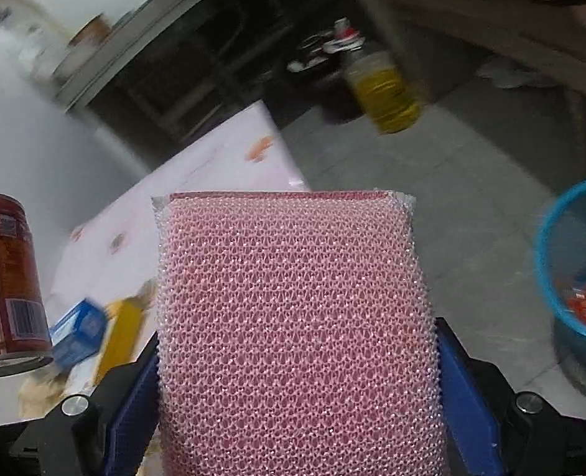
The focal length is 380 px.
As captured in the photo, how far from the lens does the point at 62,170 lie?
3.201ft

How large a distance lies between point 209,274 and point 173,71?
170.6 cm

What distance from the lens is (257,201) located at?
0.116 meters

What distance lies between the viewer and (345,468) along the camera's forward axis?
84 millimetres

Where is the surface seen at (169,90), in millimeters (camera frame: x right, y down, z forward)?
(-570, -674, 1603)

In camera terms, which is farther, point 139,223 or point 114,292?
point 139,223

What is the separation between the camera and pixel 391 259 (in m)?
0.109

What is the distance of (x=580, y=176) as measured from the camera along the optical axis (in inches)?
25.50

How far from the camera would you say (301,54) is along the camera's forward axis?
124.0 centimetres

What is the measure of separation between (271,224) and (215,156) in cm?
45.2

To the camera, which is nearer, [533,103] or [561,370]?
[561,370]

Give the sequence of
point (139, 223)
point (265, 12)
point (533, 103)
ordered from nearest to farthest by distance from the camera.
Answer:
point (139, 223) → point (533, 103) → point (265, 12)

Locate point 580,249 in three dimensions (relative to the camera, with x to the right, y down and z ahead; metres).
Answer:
(0.458, 0.022, 0.484)

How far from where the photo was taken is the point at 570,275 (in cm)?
49.9

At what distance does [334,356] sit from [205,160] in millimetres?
495

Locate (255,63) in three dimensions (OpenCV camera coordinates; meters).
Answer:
(-0.155, -0.717, 1.454)

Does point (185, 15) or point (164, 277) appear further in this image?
point (185, 15)

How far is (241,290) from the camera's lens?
0.332 ft

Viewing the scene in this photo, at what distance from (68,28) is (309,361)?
1875mm

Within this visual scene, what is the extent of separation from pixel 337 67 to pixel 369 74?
15.7cm

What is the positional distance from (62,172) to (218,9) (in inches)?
30.61

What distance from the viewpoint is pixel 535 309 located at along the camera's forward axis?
1.895 feet

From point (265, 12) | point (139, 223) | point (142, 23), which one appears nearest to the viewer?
point (139, 223)
